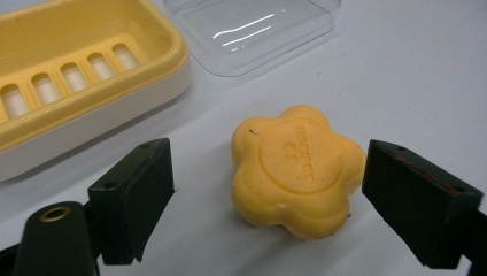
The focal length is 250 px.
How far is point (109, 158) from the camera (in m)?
0.141
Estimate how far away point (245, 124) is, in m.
0.118
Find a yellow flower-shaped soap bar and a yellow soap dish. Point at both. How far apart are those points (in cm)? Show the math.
Yellow flower-shaped soap bar: pixel (300, 163), depth ~ 10.6 cm
Yellow soap dish: pixel (95, 66), depth ~ 17.1 cm
Offset in the image plane ~ 14.0 cm
Depth offset = 17.1 - 10.6 = 6.5 cm
Distance = sqrt(offset in the image plane**2 + depth offset**2) = sqrt(14.0**2 + 6.5**2) = 15.4 cm
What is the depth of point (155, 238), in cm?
12.0
